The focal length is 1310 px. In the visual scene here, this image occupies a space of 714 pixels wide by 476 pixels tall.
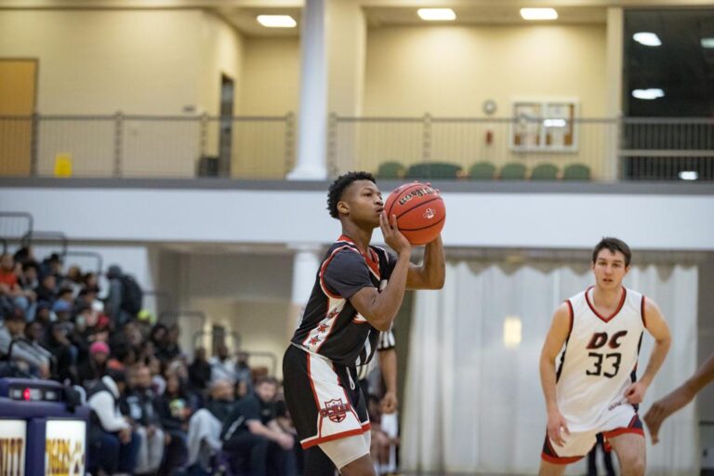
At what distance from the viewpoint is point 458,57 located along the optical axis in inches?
1037

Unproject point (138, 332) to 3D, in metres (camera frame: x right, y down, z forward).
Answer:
(-3.24, 1.39, 19.36)

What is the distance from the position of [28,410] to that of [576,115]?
63.4ft

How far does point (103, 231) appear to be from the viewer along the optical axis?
892 inches

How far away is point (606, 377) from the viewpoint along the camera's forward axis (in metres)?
7.75

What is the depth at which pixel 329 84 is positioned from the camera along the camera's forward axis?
25.1 meters

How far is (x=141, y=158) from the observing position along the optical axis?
2505cm

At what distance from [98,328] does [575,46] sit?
12.2 meters

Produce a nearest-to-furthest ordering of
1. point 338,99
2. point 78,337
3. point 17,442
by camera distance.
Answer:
point 17,442, point 78,337, point 338,99

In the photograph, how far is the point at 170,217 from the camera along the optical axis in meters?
22.4

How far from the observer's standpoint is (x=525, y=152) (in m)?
25.3

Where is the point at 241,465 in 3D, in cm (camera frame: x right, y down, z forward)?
(-138, 270, 1557)

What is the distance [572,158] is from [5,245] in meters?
11.0

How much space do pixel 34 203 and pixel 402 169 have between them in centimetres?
653

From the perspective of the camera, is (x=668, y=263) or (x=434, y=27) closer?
(x=668, y=263)

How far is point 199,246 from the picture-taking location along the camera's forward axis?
77.8 feet

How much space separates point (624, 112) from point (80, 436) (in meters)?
17.6

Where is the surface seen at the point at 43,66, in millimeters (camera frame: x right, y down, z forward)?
(-6228, -3405, 26000)

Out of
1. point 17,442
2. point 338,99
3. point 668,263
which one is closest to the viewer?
point 17,442

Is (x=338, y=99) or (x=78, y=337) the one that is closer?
(x=78, y=337)

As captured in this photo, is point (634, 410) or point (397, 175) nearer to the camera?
point (634, 410)

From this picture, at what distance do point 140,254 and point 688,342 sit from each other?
9382 millimetres

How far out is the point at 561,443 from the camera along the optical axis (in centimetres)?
766
